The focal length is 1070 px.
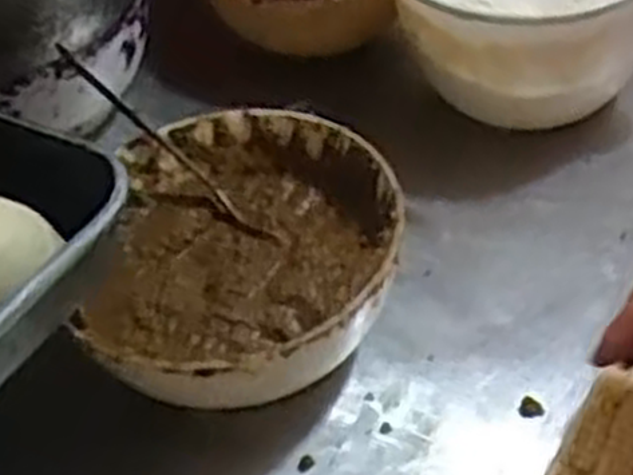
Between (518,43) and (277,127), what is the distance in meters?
0.146

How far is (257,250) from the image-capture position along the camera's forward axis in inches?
22.94

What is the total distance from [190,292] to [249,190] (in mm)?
79

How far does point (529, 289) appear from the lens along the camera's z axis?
610 mm

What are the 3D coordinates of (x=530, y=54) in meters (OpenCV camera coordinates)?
(0.125, -0.108, 0.616)

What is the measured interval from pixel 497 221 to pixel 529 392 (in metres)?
0.125

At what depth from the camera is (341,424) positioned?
562mm

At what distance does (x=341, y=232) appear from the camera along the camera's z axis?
588 mm

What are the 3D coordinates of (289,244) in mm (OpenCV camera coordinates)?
(-13, 3, 581)

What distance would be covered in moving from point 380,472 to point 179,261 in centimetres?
15.4

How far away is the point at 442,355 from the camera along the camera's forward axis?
1.928ft

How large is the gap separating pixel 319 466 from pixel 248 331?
7.5 cm

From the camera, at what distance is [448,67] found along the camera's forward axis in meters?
0.660

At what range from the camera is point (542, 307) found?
603 mm

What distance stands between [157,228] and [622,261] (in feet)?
0.869

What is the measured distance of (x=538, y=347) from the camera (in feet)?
1.921

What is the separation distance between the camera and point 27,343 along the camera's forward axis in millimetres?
481

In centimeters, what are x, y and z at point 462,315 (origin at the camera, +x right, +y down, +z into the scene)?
(8.2, 4.4, 60.2)
